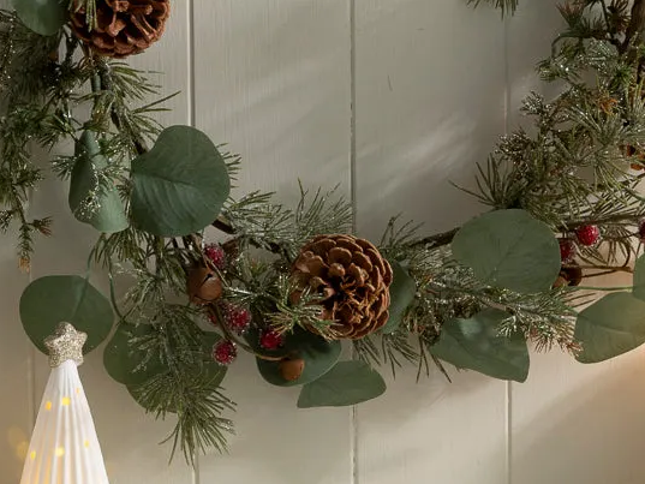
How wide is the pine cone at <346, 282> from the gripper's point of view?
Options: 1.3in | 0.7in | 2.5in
2.5in
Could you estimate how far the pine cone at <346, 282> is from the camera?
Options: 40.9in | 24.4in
40.9in
